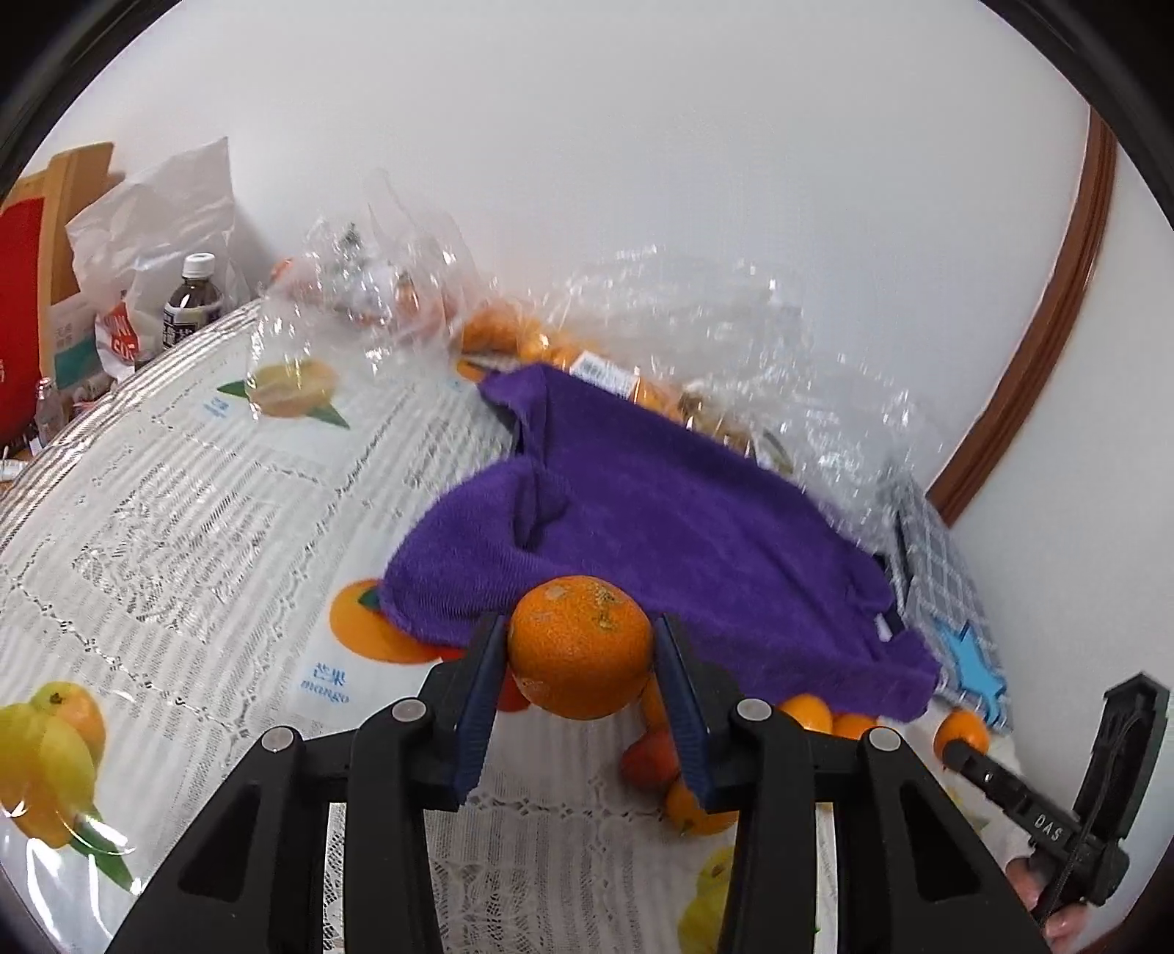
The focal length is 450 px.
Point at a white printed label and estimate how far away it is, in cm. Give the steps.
Pixel: (588, 362)
Endpoints: (575, 360), (634, 388)
Size in pixels = sqrt((634 - 575)^2 + (388 - 360)^2) = 65 px
Real size: about 5.9 cm
Distance from the camera = focal length * real size / size in pixels = 450 * 5.9 / 65 = 40.8 cm
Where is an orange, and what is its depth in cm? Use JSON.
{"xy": [580, 637], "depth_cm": 10.7}
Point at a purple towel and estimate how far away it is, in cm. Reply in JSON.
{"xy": [609, 492], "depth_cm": 29.1}
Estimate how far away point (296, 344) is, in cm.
21.7
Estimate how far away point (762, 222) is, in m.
0.406
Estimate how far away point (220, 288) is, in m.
0.289
